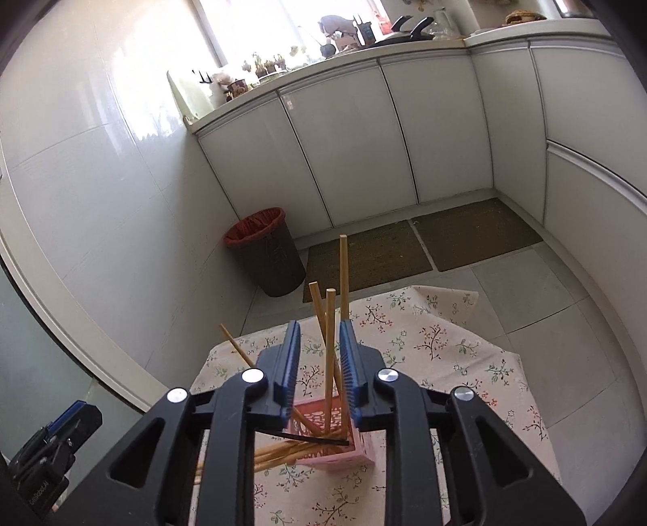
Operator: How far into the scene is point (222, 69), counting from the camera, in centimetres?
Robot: About 109.4 centimetres.
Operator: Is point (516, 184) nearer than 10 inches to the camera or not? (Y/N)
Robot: N
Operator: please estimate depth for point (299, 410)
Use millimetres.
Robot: 253 millimetres or so.
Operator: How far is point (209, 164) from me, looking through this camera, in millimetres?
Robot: Roughly 960 millimetres from the viewpoint.
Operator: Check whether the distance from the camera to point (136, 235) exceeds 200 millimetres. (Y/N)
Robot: Y
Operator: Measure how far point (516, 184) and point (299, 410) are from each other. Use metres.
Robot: Estimated: 1.065 metres.
